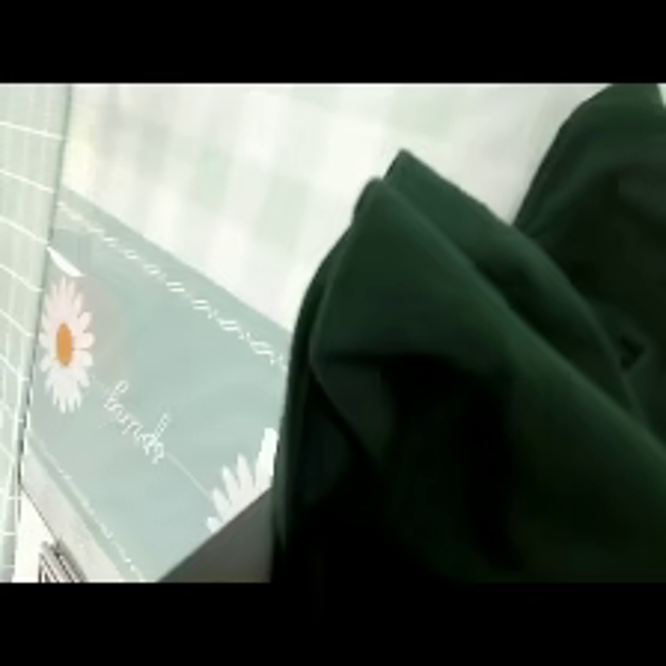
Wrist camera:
How far is pixel column 283, row 173 from me, looking through this camera? 37.1 cm.
Pixel column 19, row 498 is how far from the camera? 76.8 cm.
Pixel column 283, row 173 to pixel column 81, row 453, how far? 36.1 cm.
depth check: pixel column 658, row 289 vs pixel column 28, row 486, which is farther Pixel column 28, row 486.
